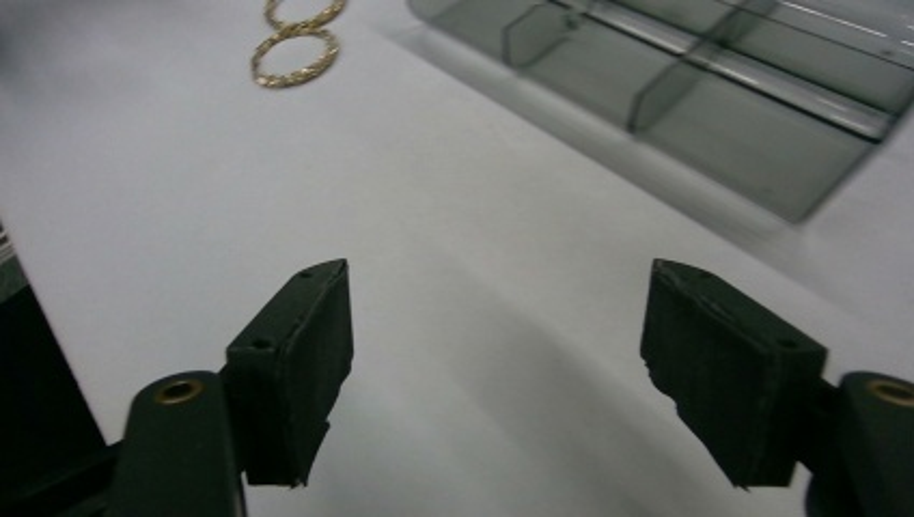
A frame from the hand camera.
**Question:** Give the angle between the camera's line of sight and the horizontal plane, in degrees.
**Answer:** 59

